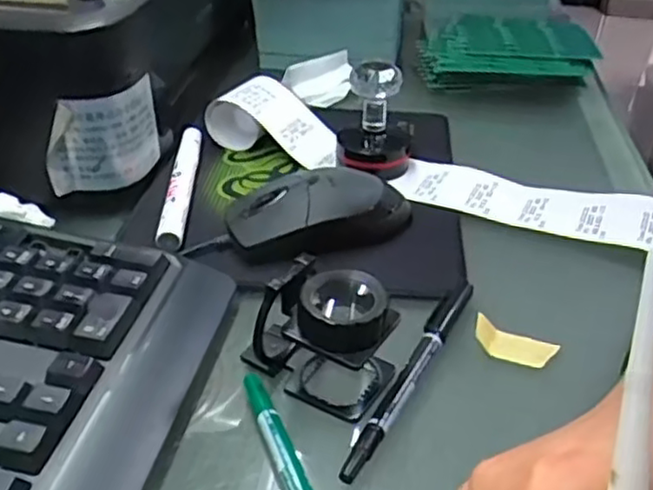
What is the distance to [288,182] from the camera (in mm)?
416

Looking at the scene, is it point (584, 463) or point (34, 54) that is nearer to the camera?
point (584, 463)

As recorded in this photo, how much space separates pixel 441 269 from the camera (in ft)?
1.311

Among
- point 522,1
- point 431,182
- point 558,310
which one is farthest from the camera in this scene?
point 522,1

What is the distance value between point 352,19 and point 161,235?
1.013 feet

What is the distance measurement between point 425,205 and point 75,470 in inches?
10.82

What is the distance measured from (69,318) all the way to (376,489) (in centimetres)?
15.5

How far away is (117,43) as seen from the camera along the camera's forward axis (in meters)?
0.413

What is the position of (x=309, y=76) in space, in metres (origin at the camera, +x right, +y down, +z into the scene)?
(-0.015, -0.150, 0.616)

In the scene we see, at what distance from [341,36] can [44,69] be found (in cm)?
30.7

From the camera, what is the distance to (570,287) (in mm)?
392

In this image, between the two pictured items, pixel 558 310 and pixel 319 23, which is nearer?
pixel 558 310

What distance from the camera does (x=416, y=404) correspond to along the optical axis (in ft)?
1.046

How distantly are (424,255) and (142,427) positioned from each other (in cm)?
19.1

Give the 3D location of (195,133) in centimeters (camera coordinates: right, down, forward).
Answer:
(-9.7, -8.3, 52.1)

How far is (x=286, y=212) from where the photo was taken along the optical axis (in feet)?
1.315

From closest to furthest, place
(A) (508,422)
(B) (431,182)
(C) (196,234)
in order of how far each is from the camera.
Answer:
(A) (508,422), (C) (196,234), (B) (431,182)

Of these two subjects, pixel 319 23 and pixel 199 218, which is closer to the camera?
pixel 199 218

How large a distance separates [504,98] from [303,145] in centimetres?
22.1

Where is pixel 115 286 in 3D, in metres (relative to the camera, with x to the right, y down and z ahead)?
(-0.102, 0.020, 0.341)

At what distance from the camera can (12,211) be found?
39.9cm

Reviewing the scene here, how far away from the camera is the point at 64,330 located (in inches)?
12.21

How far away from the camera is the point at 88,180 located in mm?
442
